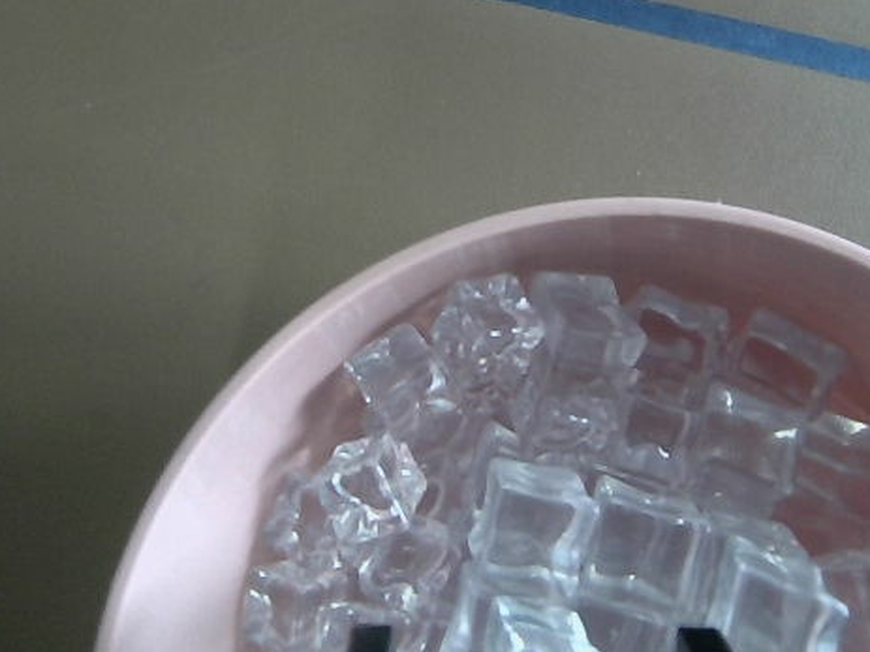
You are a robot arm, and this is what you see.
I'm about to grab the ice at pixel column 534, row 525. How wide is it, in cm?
2.5 centimeters
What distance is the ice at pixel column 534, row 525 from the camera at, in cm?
20.0 centimeters
